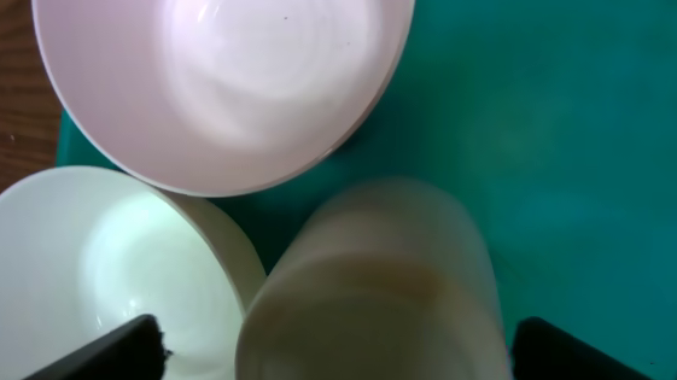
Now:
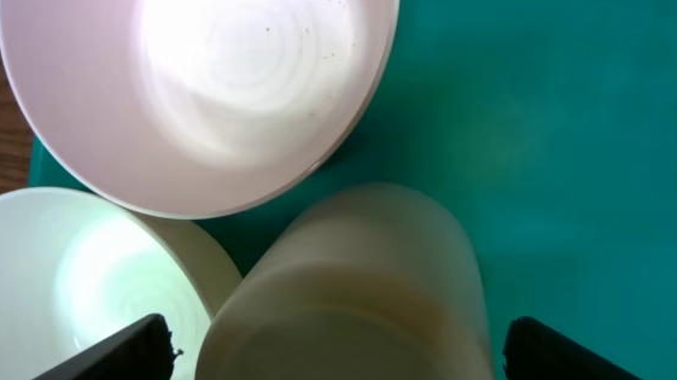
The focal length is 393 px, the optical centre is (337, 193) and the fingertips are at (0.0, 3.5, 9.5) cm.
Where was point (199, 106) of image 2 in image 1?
[218, 92]
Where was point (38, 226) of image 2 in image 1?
[68, 203]
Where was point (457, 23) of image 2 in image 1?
[468, 17]
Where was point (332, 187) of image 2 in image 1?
[347, 180]
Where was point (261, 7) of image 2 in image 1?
out of view
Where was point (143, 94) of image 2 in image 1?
[165, 80]
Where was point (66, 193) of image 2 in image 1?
[96, 171]
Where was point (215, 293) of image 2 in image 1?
[239, 272]
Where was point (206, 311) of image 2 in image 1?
[232, 288]
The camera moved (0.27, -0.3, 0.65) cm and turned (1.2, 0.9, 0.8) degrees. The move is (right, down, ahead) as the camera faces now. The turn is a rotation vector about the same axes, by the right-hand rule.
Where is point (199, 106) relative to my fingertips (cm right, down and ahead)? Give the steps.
Match in image 1: (218, 92)
Lens distortion: small
Without the rotation = (218, 92) rotated by (-1.2, -0.9, -0.8) degrees = (211, 102)
Disparity in x = 211 - 199 = 12 px
Pixels from centre = 211 - 337 = -126 px
Depth = (focal length * move right - pixels from centre * move ahead) / disparity = (393 * 0.27 - (-126) * 0.65) / 12 = (106.11 - (-81.9)) / 12 = 188.01 / 12 = 15.7 cm
Right of the camera = (x - centre x) * depth / focal length = (199 - 337) * 15.7 / 393 = -5.5 cm
Down from the camera = (y - centre y) * depth / focal length = (106 - 193) * 15.7 / 393 = -3.5 cm
From the fingertips = (right, down, depth) - fingertips = (-5.5, -3.5, 15.7) - (0.0, 3.5, 9.5) = (-5.5, -7.0, 6.2) cm
Would the fingertips close on that exact spot? no
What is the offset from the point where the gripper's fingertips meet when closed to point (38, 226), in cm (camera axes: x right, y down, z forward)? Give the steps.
Match in image 1: (68, 203)
Lens distortion: small
Without the rotation = (68, 203) rotated by (-1.2, -0.9, -0.8) degrees = (59, 215)
Disparity in x = 59 - 38 = 21 px
Pixels from centre = 59 - 337 = -278 px
Depth = (focal length * move right - pixels from centre * move ahead) / disparity = (393 * 0.27 - (-278) * 0.65) / 21 = (106.11 - (-180.7)) / 21 = 286.81 / 21 = 13.7 cm
Right of the camera ~ -10.6 cm
Down from the camera ~ 1.1 cm
From the fingertips = (right, down, depth) - fingertips = (-10.6, 1.1, 13.7) - (0.0, 3.5, 9.5) = (-10.6, -2.4, 4.2) cm
Would the fingertips close on that exact spot? no
